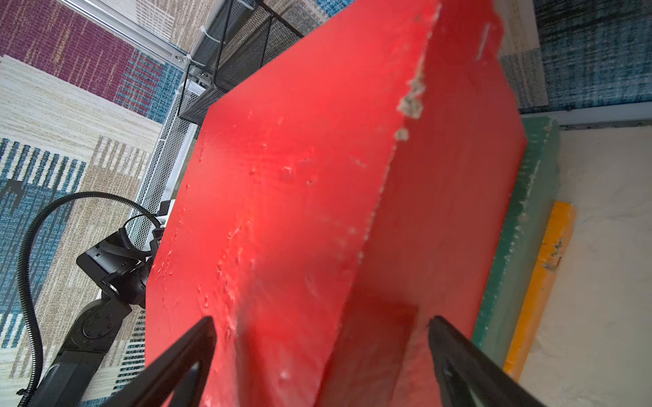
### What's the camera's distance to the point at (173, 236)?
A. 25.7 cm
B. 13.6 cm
A

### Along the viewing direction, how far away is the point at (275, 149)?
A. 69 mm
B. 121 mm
B

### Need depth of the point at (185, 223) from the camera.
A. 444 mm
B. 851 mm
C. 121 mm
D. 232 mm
D

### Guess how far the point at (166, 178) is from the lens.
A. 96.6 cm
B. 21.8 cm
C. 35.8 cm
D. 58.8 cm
D

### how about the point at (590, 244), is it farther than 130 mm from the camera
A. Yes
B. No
A

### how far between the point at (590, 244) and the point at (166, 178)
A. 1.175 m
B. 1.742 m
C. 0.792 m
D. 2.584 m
C

